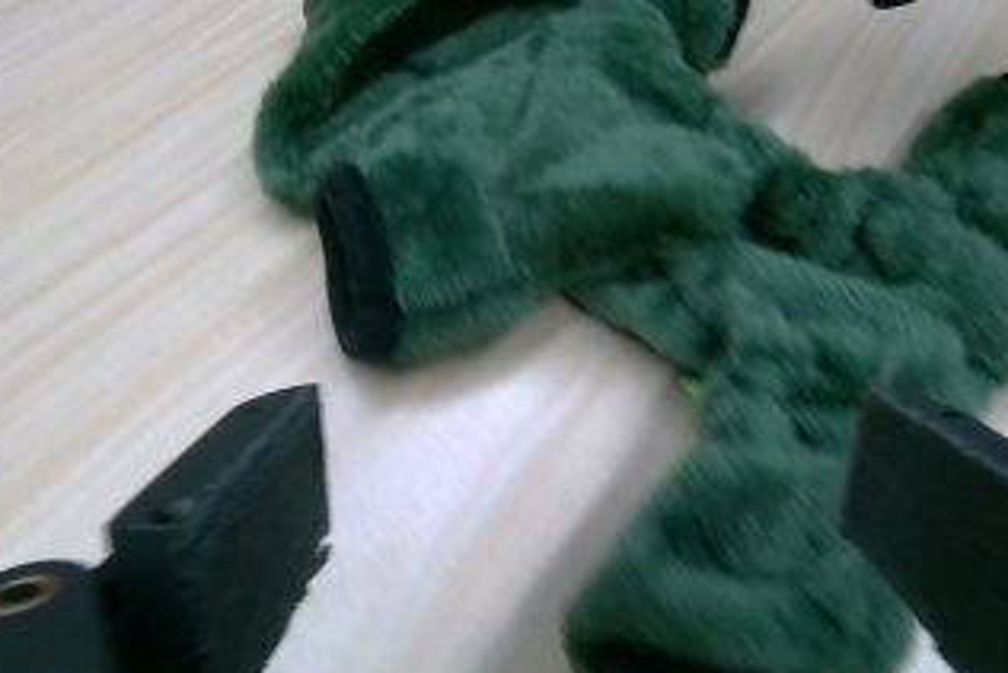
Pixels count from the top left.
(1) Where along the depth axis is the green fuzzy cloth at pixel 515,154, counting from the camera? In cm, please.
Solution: Approximately 17.9 centimetres.
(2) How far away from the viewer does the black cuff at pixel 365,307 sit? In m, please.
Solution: Around 0.170 metres.
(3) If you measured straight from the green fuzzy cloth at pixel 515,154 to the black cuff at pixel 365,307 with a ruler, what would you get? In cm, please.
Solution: Roughly 5.5 centimetres.
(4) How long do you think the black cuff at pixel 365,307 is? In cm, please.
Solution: About 4.8 centimetres, I think.
